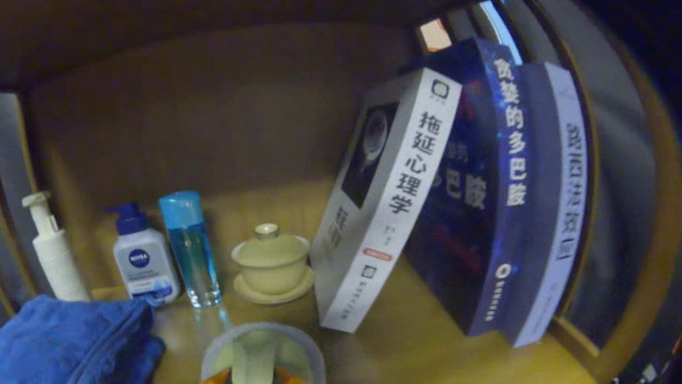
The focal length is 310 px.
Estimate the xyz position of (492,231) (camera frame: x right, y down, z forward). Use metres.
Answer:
(0.113, 0.025, 0.207)

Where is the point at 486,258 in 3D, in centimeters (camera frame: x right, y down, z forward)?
(11.4, 4.9, 21.3)

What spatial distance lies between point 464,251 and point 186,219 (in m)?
0.252

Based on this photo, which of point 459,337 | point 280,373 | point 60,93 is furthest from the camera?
point 60,93

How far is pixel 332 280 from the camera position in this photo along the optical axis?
0.257 meters

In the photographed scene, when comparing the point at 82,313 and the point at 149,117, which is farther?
the point at 149,117

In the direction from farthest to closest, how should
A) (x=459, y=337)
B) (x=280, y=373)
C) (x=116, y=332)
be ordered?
(x=459, y=337) > (x=116, y=332) > (x=280, y=373)

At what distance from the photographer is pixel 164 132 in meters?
0.318

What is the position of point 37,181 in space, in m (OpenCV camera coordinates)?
(-0.379, -0.046, 0.257)

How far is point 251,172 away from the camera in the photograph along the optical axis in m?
0.355

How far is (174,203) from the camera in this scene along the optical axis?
0.253 metres

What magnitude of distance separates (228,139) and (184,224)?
0.136m

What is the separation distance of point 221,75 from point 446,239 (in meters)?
0.314

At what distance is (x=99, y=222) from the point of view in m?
0.308

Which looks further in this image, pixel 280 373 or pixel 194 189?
pixel 194 189

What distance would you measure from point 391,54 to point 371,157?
214 mm

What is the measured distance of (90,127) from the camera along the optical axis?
0.286 m

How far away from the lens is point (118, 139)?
0.301 meters

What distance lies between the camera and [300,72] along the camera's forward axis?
34.9cm

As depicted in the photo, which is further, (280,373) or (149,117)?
(149,117)

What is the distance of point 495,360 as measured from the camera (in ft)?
0.634

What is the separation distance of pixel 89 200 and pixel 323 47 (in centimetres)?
37.2

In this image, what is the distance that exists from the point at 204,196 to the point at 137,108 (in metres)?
0.155
